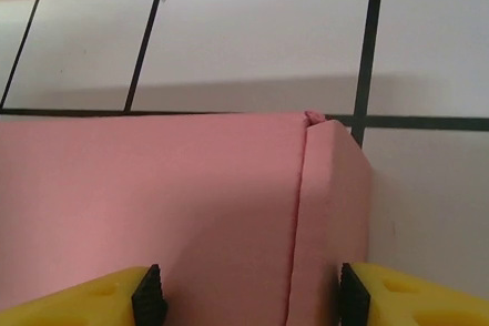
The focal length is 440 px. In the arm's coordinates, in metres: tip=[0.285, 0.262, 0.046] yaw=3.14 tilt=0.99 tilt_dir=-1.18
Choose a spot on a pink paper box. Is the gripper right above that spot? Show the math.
Pink paper box: pixel (246, 205)
Where the gripper would land: (250, 289)
Gap right in the picture ≈ 0.002 m
Gap up in the picture ≈ 0.017 m
Picture right, in the arm's axes = (cos(yaw), sin(yaw)) = (cos(3.14), sin(3.14)) = (-1.000, 0.002)
Picture up, in the arm's axes = (-sin(yaw), cos(yaw)) = (-0.002, -1.000)
Move = gap right × picture right + gap up × picture up = 0.002 × (-1.000, 0.002) + 0.017 × (-0.002, -1.000) = (-0.002, -0.017) m
Goal = tip + move = (0.285, 0.262) + (-0.002, -0.017) = (0.283, 0.245) m
Distance to move = √((-0.002)² + (-0.017)²) = 0.017 m
Lined up (within 0.02 m)? 0.017 < 0.02, so yes
